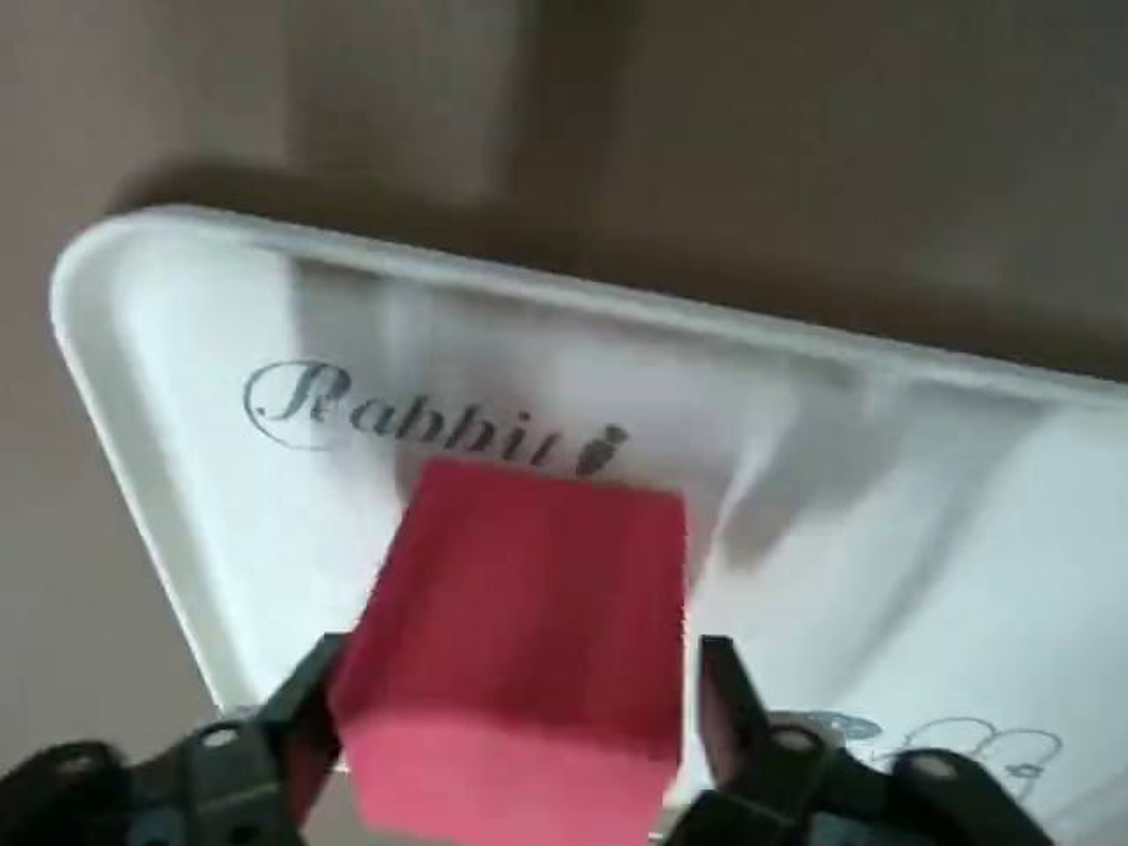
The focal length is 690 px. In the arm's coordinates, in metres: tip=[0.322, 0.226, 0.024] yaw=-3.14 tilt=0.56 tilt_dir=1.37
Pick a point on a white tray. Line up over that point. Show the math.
White tray: at (910, 538)
Spot straight below the gripper: (530, 654)
Offset right in the image ~ 0.083 m
Offset up in the image ~ 0.021 m
Image right, in the arm's axes = (cos(yaw), sin(yaw)) = (cos(-3.14), sin(-3.14)) = (-1.000, -0.002)
Image up, in the arm's axes = (-sin(yaw), cos(yaw)) = (0.002, -1.000)
Move = offset right * image right + offset up * image up = 0.083 * (-1.000, -0.002) + 0.021 * (0.002, -1.000) = (-0.083, -0.021) m
Goal = tip + move = (0.322, 0.226) + (-0.083, -0.021) = (0.239, 0.205) m
Length of the move = sqrt((-0.083)**2 + (-0.021)**2) = 0.086 m
Lined up already (within 0.02 m)? 0.086 >= 0.02, so no
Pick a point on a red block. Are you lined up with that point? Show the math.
Red block: at (506, 695)
Spot straight below the gripper: (530, 654)
Offset right in the image ~ 0.001 m
Offset up in the image ~ 0.029 m (measured parallel to the ground, though from here the point appears below the landing spot)
Image right, in the arm's axes = (cos(yaw), sin(yaw)) = (cos(-3.14), sin(-3.14)) = (-1.000, -0.002)
Image up, in the arm's axes = (-sin(yaw), cos(yaw)) = (0.002, -1.000)
Move = offset right * image right + offset up * image up = 0.001 * (-1.000, -0.002) + 0.029 * (0.002, -1.000) = (-0.001, -0.029) m
Goal = tip + move = (0.322, 0.226) + (-0.001, -0.029) = (0.321, 0.197) m
Length of the move = sqrt((-0.001)**2 + (-0.029)**2) = 0.029 m
Lined up (within 0.02 m)? 0.029 >= 0.02, so no
